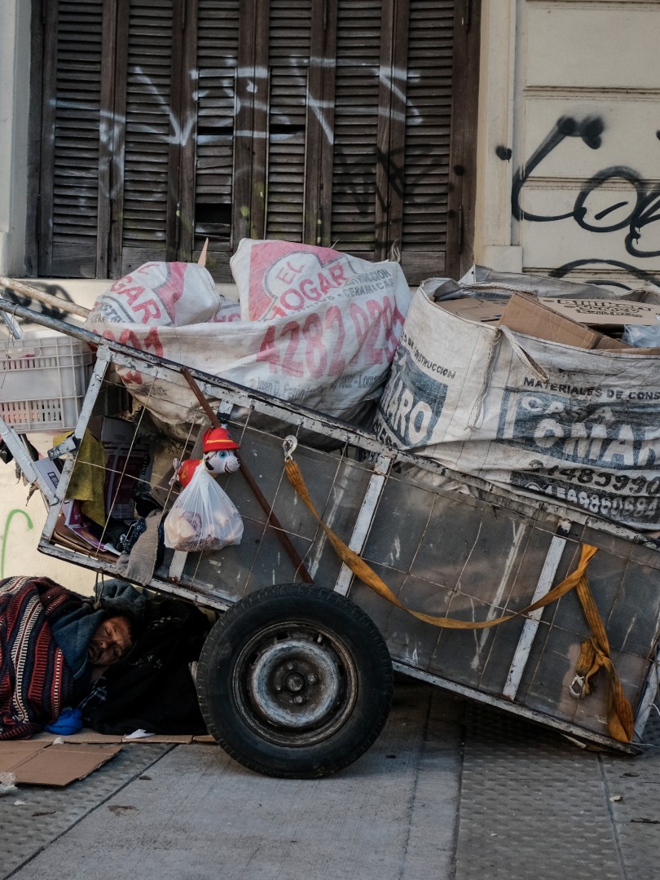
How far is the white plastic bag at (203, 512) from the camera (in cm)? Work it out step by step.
Edge pixels: (200, 462), (200, 551)
Physical size ≈ 28.8 cm
Size in pixels = 551 − 462 = 89 px
Focal length ≈ 1320 px
Distance from the camera = focal length × physical size ÷ size in pixels = 1320 × 28.8 ÷ 89 = 427.1 cm
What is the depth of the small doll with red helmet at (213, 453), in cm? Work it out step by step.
Edge pixels: (180, 464), (238, 447)
Physical size ≈ 19.6 cm
Size in pixels = √((238 − 180)² + (464 − 447)²) = 60 px
Distance from the camera = focal length × physical size ÷ size in pixels = 1320 × 19.6 ÷ 60 = 431.2 cm
